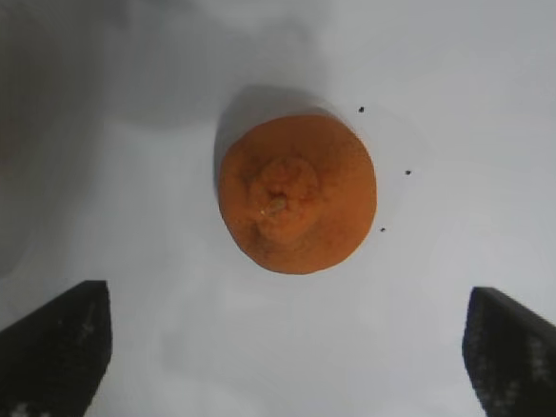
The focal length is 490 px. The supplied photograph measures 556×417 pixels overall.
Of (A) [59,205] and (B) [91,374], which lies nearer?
(B) [91,374]

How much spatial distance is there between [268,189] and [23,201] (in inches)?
6.43

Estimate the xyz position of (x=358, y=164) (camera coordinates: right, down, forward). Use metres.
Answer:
(0.040, -0.022, 0.240)

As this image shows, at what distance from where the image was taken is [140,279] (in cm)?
29.1

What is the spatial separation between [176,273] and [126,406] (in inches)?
3.49

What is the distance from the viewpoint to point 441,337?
27.7 cm

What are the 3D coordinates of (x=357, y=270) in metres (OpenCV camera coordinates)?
(0.045, 0.035, 0.277)

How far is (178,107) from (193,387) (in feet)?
0.540

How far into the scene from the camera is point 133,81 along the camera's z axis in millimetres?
275

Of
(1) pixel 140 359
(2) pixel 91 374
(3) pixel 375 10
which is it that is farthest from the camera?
(1) pixel 140 359

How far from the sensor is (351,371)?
28.5 cm

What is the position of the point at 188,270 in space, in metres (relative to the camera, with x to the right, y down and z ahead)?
(-0.052, 0.036, 0.287)

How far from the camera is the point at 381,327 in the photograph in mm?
280

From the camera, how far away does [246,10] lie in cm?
26.3

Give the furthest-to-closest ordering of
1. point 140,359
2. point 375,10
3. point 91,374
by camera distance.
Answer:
1. point 140,359
2. point 375,10
3. point 91,374

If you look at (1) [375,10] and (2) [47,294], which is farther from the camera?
(2) [47,294]

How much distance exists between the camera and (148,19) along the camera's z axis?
27.0cm

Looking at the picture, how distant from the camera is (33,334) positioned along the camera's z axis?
0.092m

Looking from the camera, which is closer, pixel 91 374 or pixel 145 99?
pixel 91 374

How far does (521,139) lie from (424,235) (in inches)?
2.83

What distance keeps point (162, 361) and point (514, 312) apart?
0.237 metres

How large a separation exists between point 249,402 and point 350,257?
10.6 centimetres

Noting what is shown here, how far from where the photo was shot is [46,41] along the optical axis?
0.910 ft
